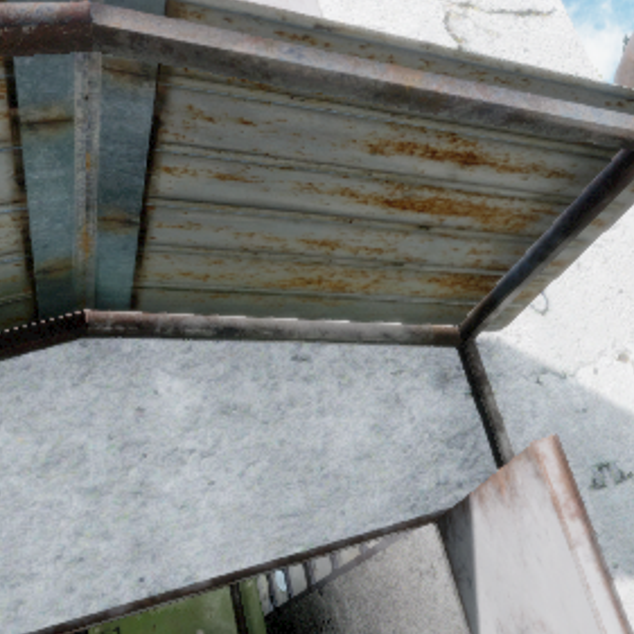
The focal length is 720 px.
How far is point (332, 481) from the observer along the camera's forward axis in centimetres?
286

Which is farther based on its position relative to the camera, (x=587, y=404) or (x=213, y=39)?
(x=587, y=404)

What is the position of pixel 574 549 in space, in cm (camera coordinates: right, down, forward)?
(64, 57, 171)

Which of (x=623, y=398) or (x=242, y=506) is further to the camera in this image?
(x=623, y=398)

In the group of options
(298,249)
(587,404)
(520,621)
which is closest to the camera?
(520,621)

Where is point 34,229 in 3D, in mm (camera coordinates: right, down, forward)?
(-758, -260, 2256)

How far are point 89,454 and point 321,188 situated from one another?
1.25 metres

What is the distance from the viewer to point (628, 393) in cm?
337

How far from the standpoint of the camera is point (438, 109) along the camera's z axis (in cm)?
177

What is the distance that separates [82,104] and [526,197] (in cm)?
131

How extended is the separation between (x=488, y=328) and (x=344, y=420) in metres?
0.80

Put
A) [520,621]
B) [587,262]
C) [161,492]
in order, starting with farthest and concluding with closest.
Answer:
1. [587,262]
2. [161,492]
3. [520,621]

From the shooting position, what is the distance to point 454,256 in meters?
2.61

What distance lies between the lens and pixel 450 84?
68.9 inches

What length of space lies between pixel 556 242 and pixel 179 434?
1.52 metres

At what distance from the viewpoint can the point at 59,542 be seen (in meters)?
2.59

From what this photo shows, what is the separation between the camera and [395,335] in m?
3.06

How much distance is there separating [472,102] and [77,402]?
178cm

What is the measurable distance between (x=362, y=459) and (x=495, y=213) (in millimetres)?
1143

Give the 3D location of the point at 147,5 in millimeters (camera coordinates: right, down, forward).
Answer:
(-336, -660, 1592)

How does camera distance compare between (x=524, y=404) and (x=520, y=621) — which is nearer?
(x=520, y=621)

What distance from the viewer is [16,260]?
237 centimetres

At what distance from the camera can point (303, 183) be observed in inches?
85.8
